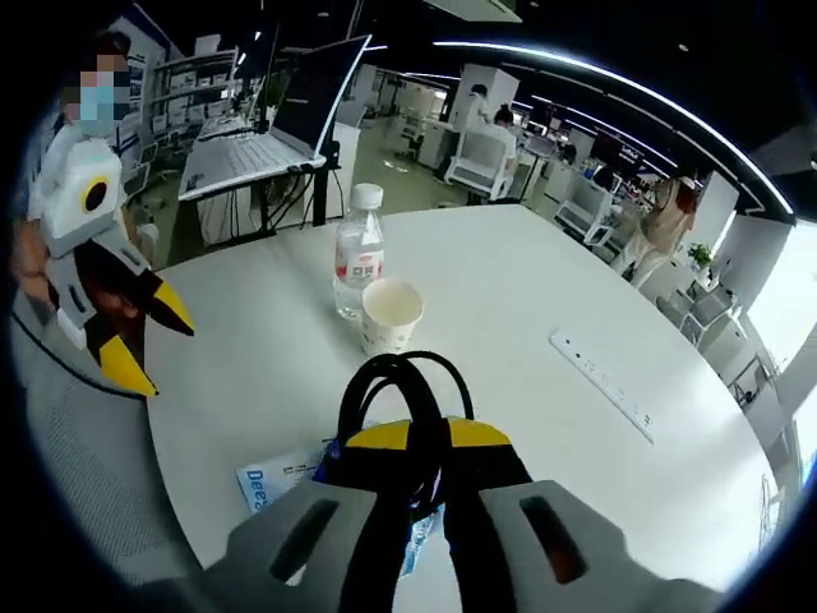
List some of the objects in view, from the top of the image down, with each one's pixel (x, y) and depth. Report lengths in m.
- laptop: [318, 79]; 0.373 m
- white office chair: [407, 129]; 3.975 m
- white office chair: [479, 161]; 2.150 m
- white office chair: [585, 212]; 2.131 m
- clear plastic bottle: [360, 239]; 0.283 m
- white paper cup: [392, 308]; 0.294 m
- white power strip: [563, 342]; 0.427 m
- blue white plastic packet: [261, 484]; 0.163 m

